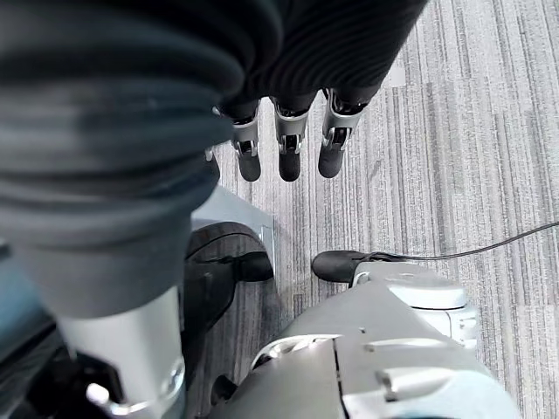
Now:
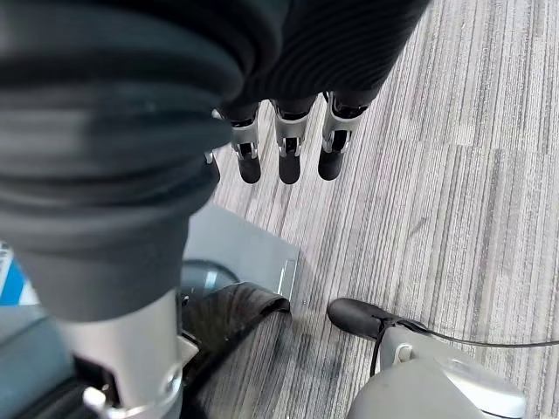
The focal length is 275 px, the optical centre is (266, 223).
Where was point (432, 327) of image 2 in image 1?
[407, 255]
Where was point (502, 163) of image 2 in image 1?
[435, 95]
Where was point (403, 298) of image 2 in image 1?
[376, 236]
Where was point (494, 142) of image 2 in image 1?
[424, 78]
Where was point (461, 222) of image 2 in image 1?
[411, 156]
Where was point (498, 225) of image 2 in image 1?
[443, 151]
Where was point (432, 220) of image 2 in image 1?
[386, 160]
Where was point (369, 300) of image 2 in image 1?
[347, 247]
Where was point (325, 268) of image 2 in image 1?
[300, 230]
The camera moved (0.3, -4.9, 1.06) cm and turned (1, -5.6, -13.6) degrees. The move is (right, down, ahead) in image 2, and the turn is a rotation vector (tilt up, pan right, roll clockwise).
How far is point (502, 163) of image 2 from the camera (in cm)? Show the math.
In image 1: (435, 95)
Lens distortion: small
With the camera's turn undone = (435, 95) rotated by (-1, 5.6, 13.6) degrees = (500, 141)
Parallax in y = 141 - 163 = -22 px
Pixels from centre = 141 - 223 = -82 px
Depth = (focal length * move down - pixels from centre * move ahead) / parallax = (275 * (-4.9) - (-82) * 1.06) / (-22) = (-1347.5 - (-86.92)) / (-22) = -1260.58 / (-22) = 57.3 cm
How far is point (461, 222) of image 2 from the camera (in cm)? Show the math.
In image 1: (411, 156)
Lens distortion: small
With the camera's turn undone = (411, 156) rotated by (-1, 5.6, 13.6) degrees = (459, 198)
Parallax in y = 198 - 222 = -24 px
Pixels from centre = 198 - 223 = -25 px
Depth = (focal length * move down - pixels from centre * move ahead) / parallax = (275 * (-4.9) - (-25) * 1.06) / (-24) = (-1347.5 - (-26.5)) / (-24) = -1321 / (-24) = 55.0 cm
